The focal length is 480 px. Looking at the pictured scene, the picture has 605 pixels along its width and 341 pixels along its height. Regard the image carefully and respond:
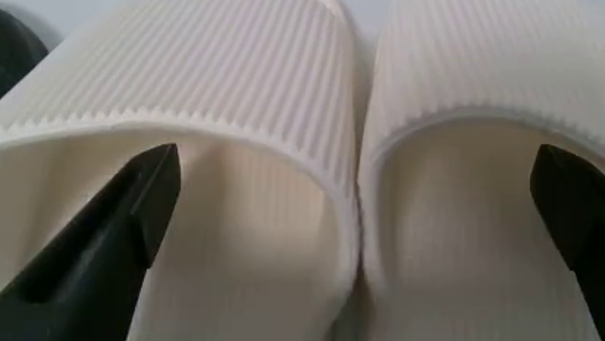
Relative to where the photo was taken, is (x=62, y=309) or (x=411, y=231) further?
(x=411, y=231)

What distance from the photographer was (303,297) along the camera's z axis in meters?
0.139

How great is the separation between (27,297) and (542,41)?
0.127m

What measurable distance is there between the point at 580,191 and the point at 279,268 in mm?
83

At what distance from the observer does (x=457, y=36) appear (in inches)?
4.88

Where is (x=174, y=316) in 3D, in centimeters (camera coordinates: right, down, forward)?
(-3.6, 4.1, 13.6)

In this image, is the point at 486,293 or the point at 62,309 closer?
the point at 62,309

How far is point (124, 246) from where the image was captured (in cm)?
9.3

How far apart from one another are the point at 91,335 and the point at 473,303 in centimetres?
10.1

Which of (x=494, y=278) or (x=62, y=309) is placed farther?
(x=494, y=278)

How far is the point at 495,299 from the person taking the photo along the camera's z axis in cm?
13.4

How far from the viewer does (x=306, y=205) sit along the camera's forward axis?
15.0cm

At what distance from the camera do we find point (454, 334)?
0.132 meters

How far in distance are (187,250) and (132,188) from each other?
0.146 ft

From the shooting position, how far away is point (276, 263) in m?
0.143

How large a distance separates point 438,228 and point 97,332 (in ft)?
0.324

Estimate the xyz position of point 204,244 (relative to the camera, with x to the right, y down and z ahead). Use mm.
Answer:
(-29, 22, 145)

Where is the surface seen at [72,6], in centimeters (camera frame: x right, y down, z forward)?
(-10.2, -7.3, 21.9)

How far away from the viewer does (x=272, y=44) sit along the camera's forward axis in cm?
12.6

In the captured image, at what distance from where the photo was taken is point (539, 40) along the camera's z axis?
0.398 ft
